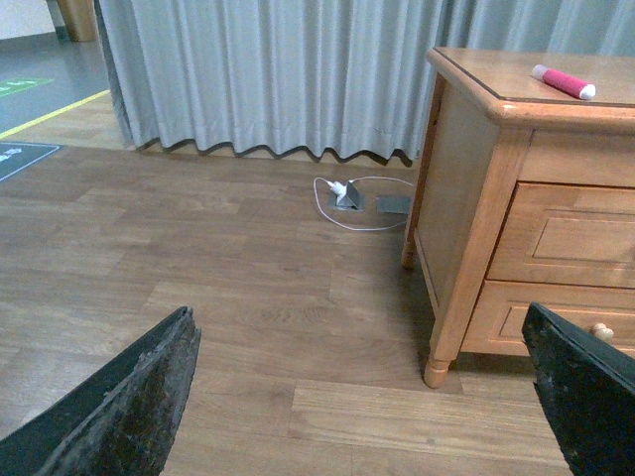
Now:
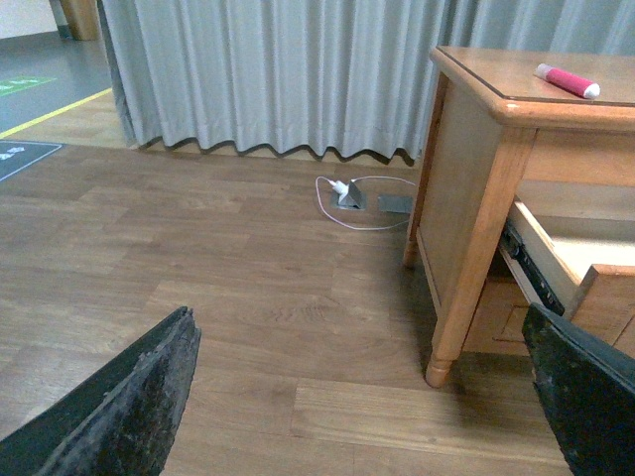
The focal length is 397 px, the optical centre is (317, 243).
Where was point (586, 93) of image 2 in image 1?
[582, 94]
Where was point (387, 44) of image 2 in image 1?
[385, 45]
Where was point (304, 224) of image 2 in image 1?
[302, 225]
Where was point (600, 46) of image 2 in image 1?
[598, 46]
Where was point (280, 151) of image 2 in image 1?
[277, 152]
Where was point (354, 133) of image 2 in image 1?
[352, 134]
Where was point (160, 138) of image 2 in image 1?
[157, 139]
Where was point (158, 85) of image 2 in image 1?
[155, 87]
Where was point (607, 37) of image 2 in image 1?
[604, 38]
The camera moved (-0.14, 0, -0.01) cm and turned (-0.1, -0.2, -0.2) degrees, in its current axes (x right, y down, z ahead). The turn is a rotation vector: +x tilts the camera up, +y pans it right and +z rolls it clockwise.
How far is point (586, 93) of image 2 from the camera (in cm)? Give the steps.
In image 1: (582, 94)
Lens distortion: small
With the camera's turn undone = (582, 94) rotated by (0.1, 0.2, 0.2) degrees = (585, 94)
Shift in x = 585 - 586 = -1 px, too small to triangulate
Depth ~ 40.9 cm
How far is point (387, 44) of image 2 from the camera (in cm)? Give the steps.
In image 1: (385, 45)
Lens distortion: small
With the camera's turn undone = (385, 45) rotated by (0.1, 0.2, 0.2) degrees = (387, 44)
Shift in x = 387 - 387 = 0 px, too small to triangulate
Depth ~ 138.4 cm
